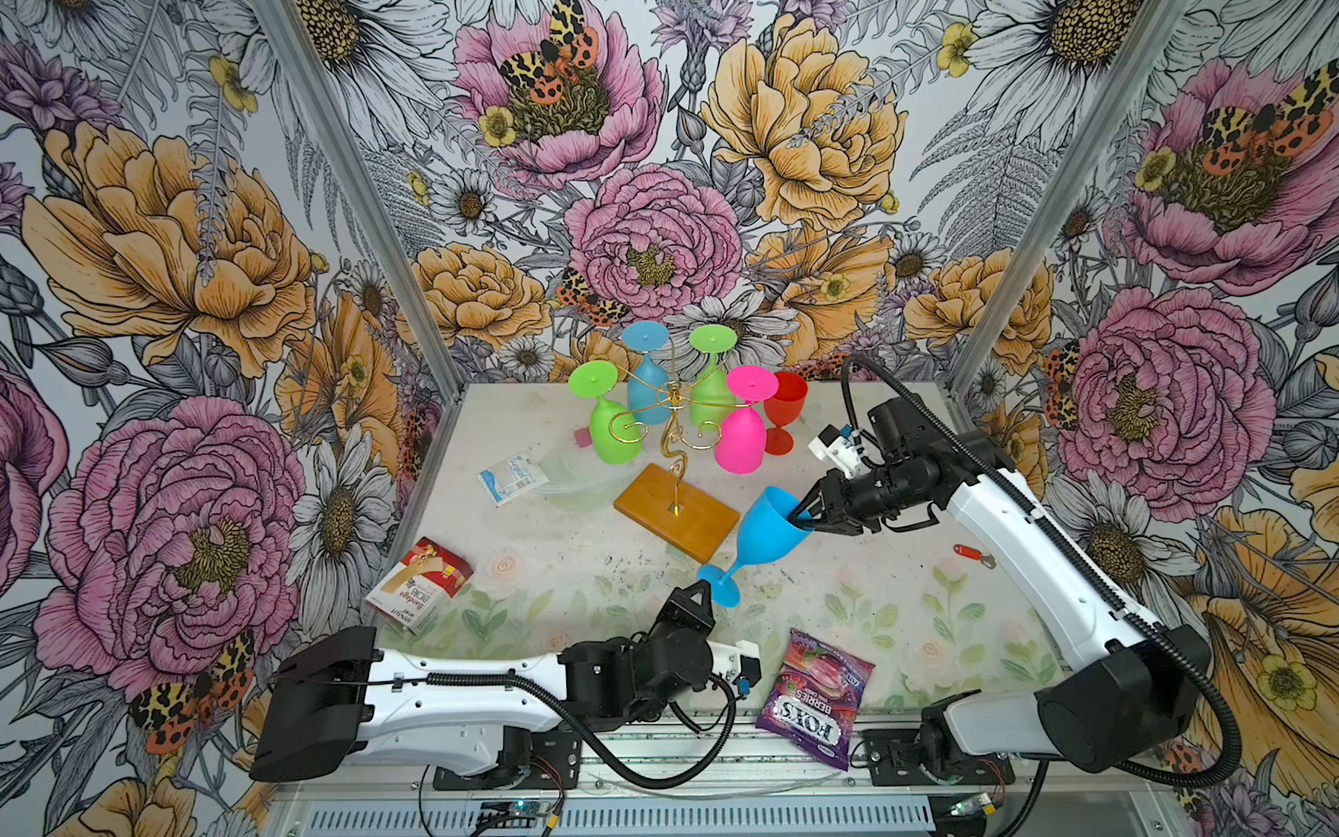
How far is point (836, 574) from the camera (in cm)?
94.9
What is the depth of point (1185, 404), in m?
0.719
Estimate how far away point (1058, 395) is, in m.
0.959
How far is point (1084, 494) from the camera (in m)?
0.902
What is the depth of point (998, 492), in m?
0.512
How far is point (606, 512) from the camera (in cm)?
102.7
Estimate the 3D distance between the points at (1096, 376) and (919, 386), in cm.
41.4
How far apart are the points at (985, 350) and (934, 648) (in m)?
0.676
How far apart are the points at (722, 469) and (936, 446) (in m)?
0.380
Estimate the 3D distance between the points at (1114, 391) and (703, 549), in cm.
71.2
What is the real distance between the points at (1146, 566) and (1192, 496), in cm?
13.3
